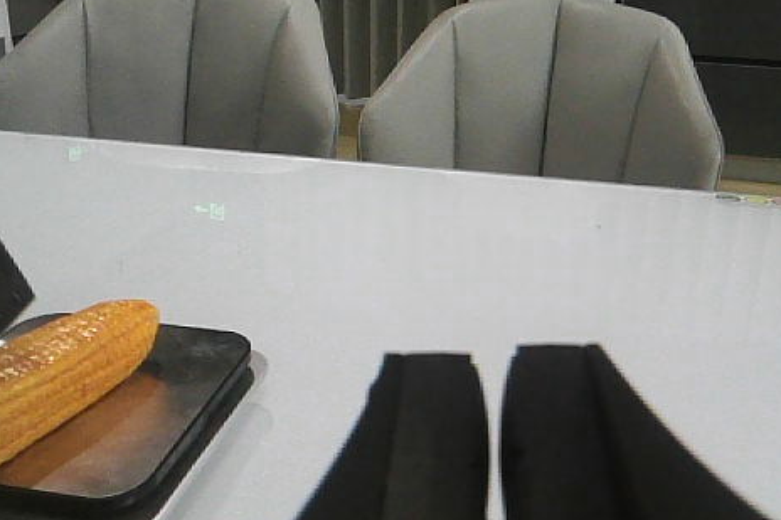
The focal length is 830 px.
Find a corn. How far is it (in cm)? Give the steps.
Position in the image: (17, 391)
Endpoints: (20, 337), (60, 423)
Apparent span = √((60 - 20)² + (423 - 337)²) = 95 px
Physical span ≈ 4.3 cm
Depth = focal length · physical span / apparent span = 830 · 4.3 / 95 = 37.6 cm
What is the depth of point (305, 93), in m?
1.121
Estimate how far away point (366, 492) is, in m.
0.087
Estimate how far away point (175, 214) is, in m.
0.750
